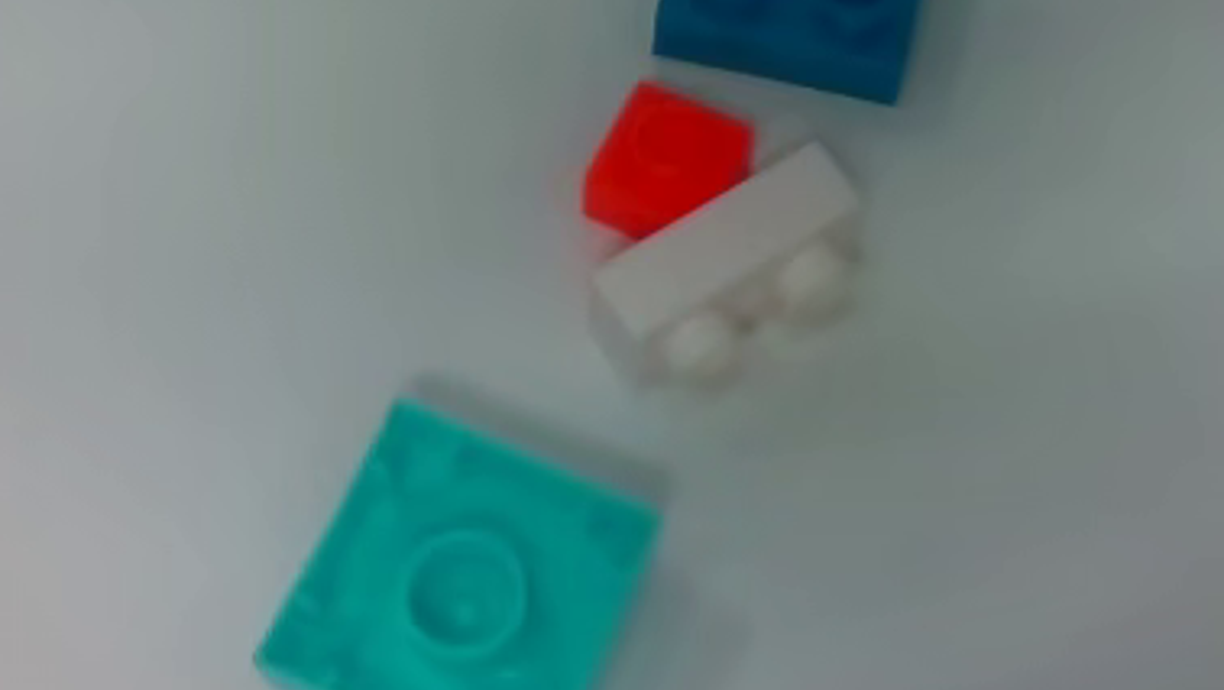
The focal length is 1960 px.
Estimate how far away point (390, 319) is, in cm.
22.9
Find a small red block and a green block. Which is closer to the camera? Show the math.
Small red block: pixel (675, 153), depth ≈ 23.0 cm
Green block: pixel (451, 617), depth ≈ 20.2 cm
Depths: 20.2 < 23.0
Answer: green block
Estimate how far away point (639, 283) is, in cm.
21.8
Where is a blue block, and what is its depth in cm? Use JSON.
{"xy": [820, 11], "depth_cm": 24.0}
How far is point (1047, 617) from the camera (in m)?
0.212
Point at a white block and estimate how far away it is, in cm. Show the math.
Location: (762, 254)
Endpoints: (610, 355), (860, 206)
Size in pixels = √((860 - 610)² + (355 - 206)²) = 291 px
Real size ≈ 3.3 cm
Distance = focal length · real size / size in pixels = 1960 · 3.3 / 291 = 22.2 cm
